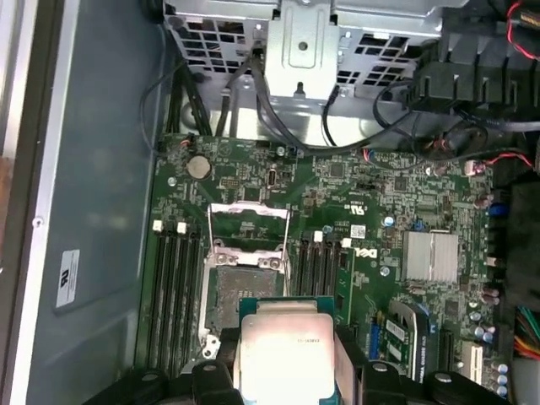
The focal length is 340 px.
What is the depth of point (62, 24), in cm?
15.2
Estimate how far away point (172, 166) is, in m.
0.300
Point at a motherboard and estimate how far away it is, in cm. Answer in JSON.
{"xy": [218, 206], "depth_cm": 24.7}
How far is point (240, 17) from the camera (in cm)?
22.9
